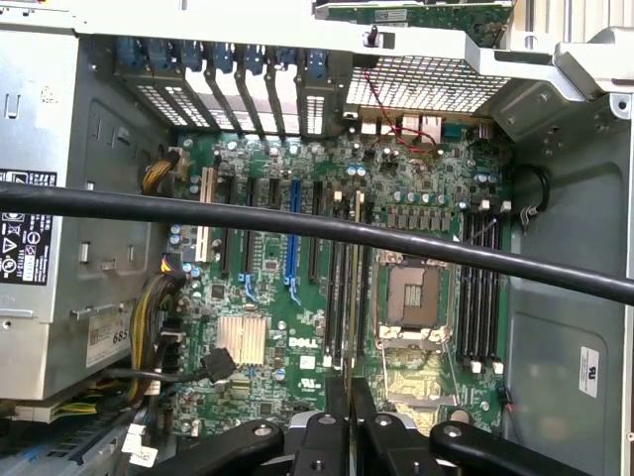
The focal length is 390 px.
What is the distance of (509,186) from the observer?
1.228ft

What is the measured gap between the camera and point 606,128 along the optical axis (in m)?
0.244

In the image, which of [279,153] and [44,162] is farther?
[279,153]

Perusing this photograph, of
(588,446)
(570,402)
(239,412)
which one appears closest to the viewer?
(588,446)

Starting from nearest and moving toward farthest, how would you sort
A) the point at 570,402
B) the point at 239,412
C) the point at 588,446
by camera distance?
the point at 588,446, the point at 570,402, the point at 239,412

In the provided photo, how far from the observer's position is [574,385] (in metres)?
0.273

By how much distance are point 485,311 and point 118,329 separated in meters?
0.320

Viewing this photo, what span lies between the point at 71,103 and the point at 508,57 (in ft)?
0.866

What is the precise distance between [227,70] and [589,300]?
289mm

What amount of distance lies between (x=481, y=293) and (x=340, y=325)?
0.138 meters

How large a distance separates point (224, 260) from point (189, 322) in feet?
0.222

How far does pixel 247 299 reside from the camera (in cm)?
36.6

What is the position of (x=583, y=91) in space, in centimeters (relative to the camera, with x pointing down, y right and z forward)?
(-9.2, 16.4, 23.6)

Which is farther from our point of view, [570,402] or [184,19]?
[570,402]

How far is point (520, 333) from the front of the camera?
349 mm

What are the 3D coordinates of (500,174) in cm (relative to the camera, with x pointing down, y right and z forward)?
(-6.6, 17.8, 37.4)

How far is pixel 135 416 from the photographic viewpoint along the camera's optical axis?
329mm

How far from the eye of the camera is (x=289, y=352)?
365mm

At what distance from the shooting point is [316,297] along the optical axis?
1.205 ft

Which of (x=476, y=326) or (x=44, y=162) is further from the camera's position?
(x=476, y=326)

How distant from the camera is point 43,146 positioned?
220mm

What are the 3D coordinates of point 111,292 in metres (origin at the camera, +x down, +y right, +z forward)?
(0.036, -0.149, 0.281)

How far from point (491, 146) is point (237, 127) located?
0.244m
